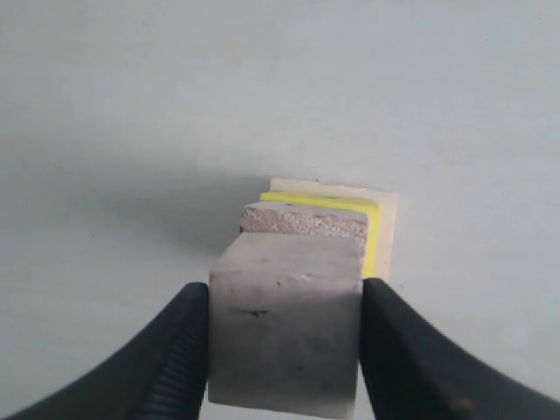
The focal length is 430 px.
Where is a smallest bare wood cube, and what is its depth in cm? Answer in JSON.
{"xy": [286, 290], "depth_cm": 10.6}
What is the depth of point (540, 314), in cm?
31.8
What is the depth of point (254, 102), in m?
0.365
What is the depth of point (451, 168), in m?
0.329
